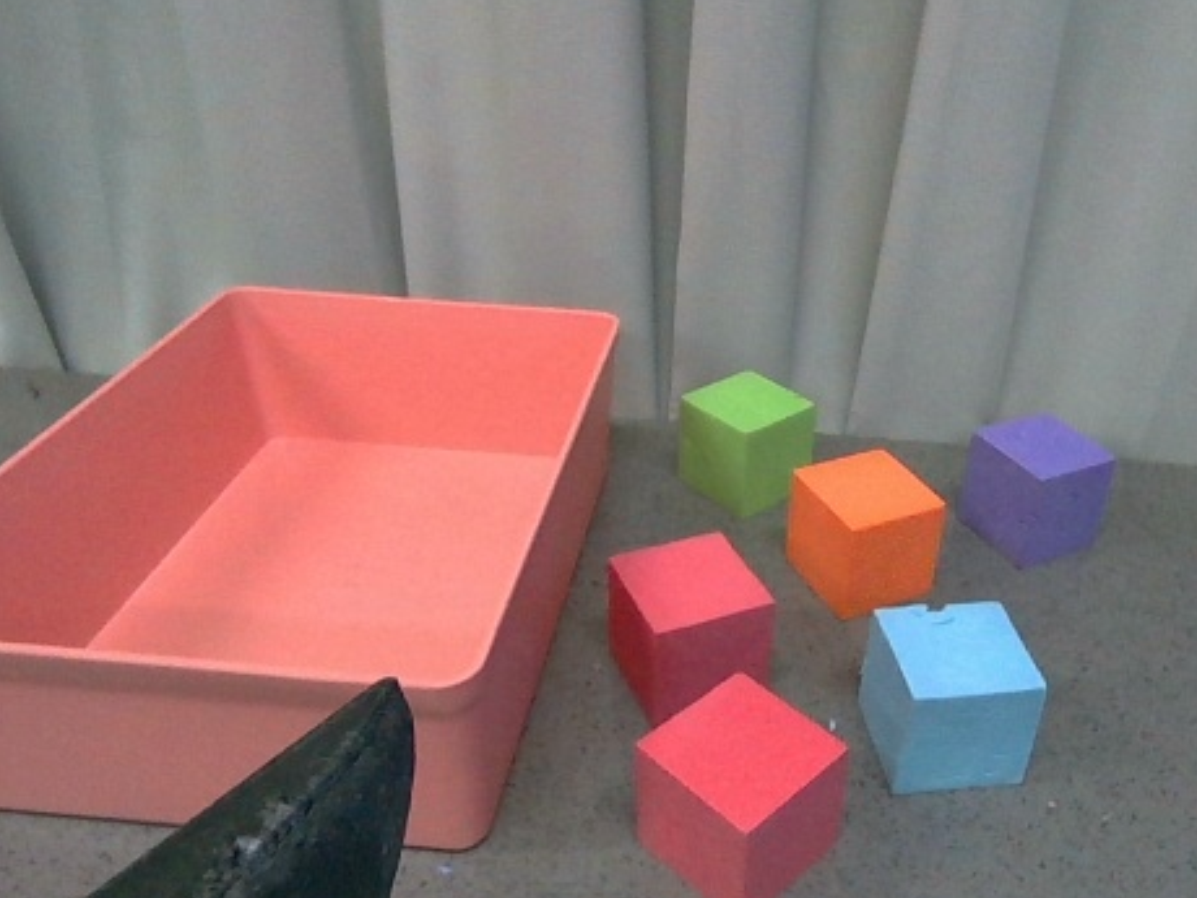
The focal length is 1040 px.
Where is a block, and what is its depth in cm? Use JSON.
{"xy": [740, 782], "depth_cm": 38.6}
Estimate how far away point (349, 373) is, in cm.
65.7
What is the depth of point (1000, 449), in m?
0.607
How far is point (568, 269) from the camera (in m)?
0.673
